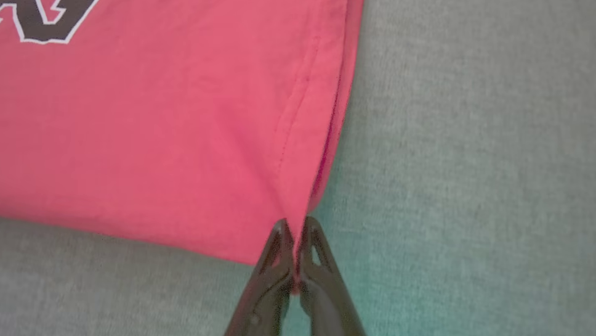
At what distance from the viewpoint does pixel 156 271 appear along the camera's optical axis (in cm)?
12.7

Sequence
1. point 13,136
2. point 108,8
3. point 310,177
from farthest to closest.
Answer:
point 108,8
point 13,136
point 310,177

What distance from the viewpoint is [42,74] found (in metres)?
0.156

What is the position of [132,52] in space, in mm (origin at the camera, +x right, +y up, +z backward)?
(-85, 59, -161)

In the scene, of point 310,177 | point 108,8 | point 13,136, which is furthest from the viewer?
point 108,8

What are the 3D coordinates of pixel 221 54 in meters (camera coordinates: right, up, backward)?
(-0.038, 0.056, -0.158)

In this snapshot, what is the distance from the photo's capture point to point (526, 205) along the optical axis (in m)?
0.136

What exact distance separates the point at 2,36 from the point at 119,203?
129mm

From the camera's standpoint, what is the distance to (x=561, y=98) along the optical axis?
0.521ft

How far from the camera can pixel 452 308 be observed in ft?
0.395

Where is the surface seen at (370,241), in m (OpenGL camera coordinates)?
(0.032, -0.032, -0.130)

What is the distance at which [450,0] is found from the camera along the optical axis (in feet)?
0.609

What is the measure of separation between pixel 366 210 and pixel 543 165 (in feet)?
0.288

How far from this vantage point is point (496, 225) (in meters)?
0.132

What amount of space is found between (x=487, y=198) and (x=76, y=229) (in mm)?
188

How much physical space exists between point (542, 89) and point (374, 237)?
4.73 inches

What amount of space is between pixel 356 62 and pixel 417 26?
0.142 ft

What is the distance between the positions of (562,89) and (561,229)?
0.253 ft

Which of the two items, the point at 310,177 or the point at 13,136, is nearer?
the point at 310,177

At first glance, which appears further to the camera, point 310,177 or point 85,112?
point 85,112

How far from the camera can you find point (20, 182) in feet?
0.436

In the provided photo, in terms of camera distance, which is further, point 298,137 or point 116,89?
point 116,89

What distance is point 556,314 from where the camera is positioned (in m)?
0.119
